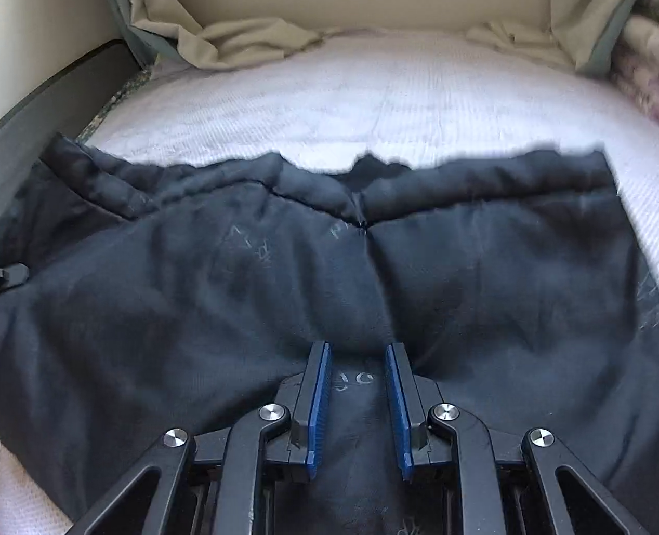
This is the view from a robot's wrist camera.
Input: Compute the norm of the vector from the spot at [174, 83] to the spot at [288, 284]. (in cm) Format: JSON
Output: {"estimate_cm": 83.5}
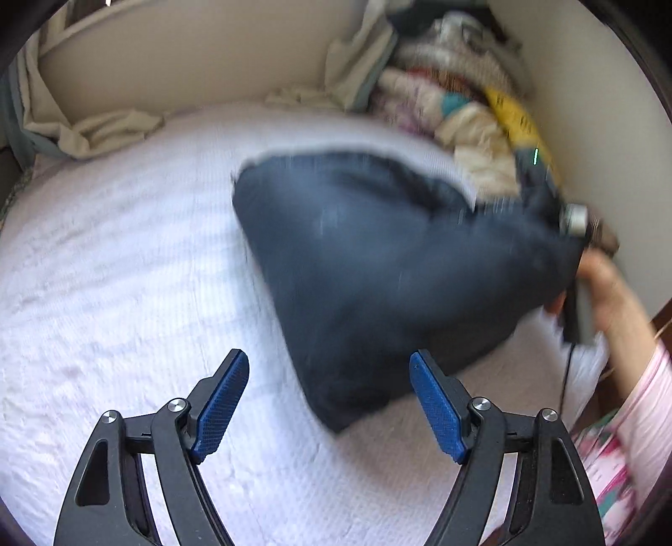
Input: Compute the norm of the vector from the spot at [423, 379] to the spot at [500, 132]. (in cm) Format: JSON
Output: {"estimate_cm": 81.5}
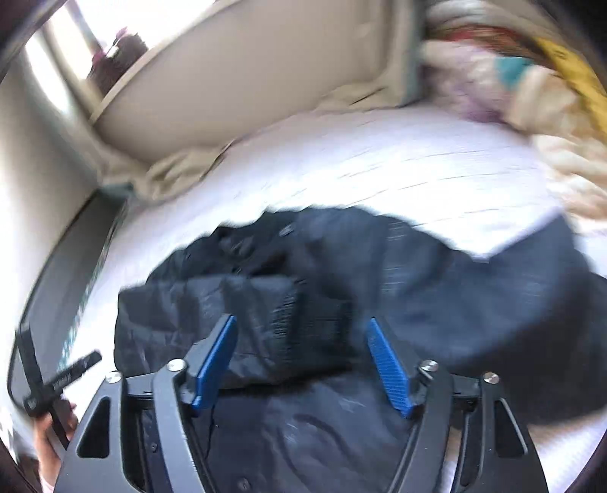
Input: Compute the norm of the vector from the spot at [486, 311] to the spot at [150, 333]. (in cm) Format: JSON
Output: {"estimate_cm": 41.4}
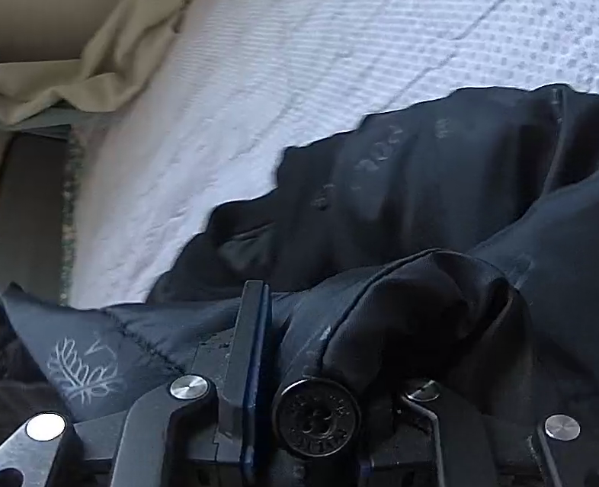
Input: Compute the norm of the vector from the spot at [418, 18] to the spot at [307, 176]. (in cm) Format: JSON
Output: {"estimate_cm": 12.1}
